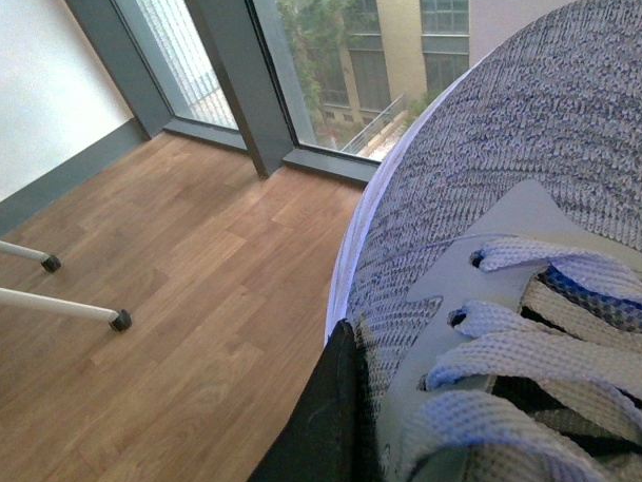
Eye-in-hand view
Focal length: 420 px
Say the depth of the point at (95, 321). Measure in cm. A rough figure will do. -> The depth is 103 cm.
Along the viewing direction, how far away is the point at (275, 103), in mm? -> Maybe 1280 mm.
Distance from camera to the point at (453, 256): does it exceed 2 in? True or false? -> True.
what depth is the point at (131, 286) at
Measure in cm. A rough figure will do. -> The point at (131, 286) sits about 108 cm away.
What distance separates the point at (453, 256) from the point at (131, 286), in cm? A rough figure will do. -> That's roughly 113 cm.
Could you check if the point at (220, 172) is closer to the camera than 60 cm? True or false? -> False.
